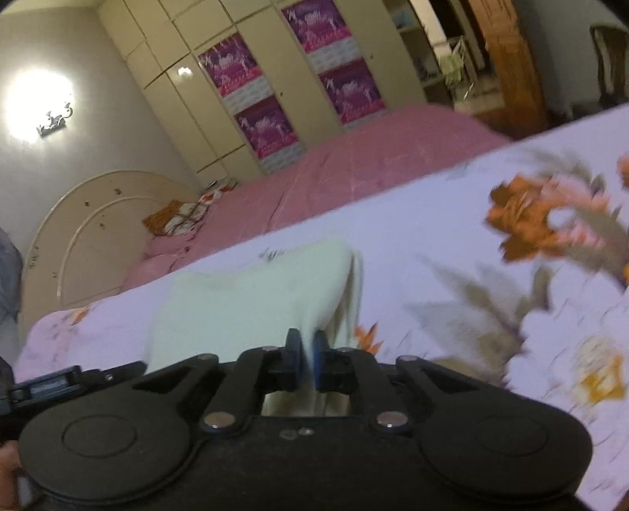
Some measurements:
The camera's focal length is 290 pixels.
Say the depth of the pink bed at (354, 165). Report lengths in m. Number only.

1.20

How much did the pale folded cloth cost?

The photo can't tell us what the cloth cost.

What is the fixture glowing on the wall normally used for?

Lighting the room

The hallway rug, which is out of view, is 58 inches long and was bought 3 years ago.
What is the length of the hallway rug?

58 inches

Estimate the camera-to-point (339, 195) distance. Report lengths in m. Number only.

1.03

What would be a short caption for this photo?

Gripper over a cloth in a bedroom

